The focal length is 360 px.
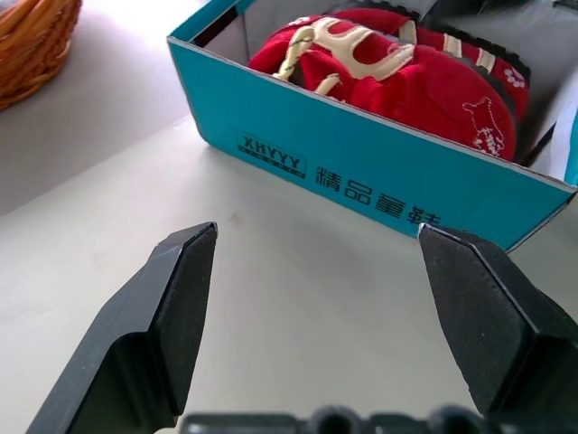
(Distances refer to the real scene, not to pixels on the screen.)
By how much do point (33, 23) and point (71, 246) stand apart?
0.554ft

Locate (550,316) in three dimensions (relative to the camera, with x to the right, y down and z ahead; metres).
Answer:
(0.046, 0.017, 0.061)

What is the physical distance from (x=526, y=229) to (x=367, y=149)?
0.087 metres

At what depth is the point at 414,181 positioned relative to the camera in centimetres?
18.7

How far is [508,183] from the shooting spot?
15.7 centimetres

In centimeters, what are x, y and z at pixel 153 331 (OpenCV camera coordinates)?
(-2.3, 1.9, 6.0)

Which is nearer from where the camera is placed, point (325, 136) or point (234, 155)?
point (325, 136)

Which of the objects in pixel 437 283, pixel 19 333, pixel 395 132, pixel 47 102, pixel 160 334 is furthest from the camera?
pixel 47 102

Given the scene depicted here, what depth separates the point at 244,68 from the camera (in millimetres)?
189

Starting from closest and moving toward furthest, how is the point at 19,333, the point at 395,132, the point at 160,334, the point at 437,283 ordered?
the point at 160,334
the point at 437,283
the point at 395,132
the point at 19,333

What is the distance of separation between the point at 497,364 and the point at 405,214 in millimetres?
151

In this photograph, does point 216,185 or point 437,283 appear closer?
point 437,283

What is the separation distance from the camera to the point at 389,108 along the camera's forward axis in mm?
182

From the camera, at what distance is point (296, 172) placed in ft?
0.777

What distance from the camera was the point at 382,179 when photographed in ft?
0.654

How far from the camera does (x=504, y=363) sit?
65 millimetres

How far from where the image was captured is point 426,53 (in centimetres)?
19.0

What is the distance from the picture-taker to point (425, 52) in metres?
0.190

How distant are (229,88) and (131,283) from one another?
0.162m

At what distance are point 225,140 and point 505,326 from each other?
21.8cm

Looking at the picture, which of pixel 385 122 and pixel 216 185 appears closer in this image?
pixel 385 122

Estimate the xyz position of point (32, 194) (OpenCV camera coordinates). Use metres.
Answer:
(-0.186, -0.016, 0.257)

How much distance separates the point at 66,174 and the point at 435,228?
0.269 m
